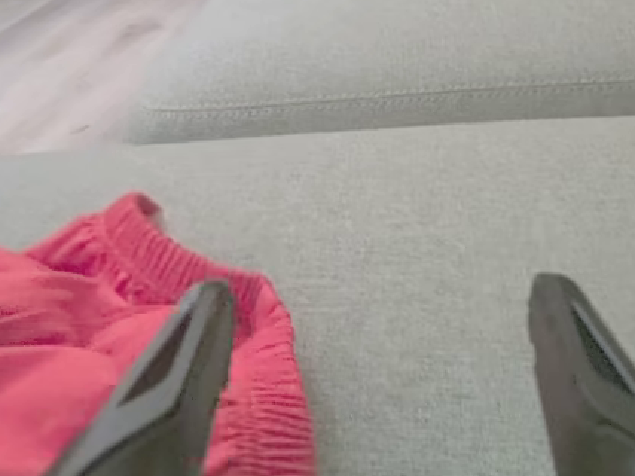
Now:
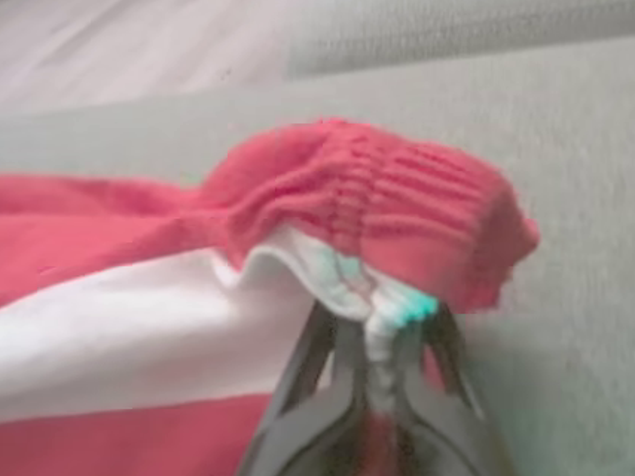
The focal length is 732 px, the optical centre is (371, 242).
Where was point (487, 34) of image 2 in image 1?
[312, 114]
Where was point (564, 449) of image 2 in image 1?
hidden
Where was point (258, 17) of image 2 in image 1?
[119, 76]
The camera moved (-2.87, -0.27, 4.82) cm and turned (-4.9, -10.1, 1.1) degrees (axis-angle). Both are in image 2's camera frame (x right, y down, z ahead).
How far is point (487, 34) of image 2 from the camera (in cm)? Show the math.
Match in image 1: (312, 114)
Lens distortion: small
With the camera's turn undone = (312, 114) rotated by (4.9, 10.1, -1.1) degrees = (438, 48)
Shift in x = 438 - 487 = -49 px
Pixels from centre = 438 - 371 = 67 px
Depth = (focal length × move right - pixels from centre × move ahead) / shift = (732 × (-2.87) - 67 × 4.82) / (-49) = (-2100.84 - 322.94) / (-49) = -2423.78 / (-49) = 49.5 cm
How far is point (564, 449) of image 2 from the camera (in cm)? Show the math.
Match in image 1: hidden, so can't triangulate
Depth by eye ≈ 15.7 cm
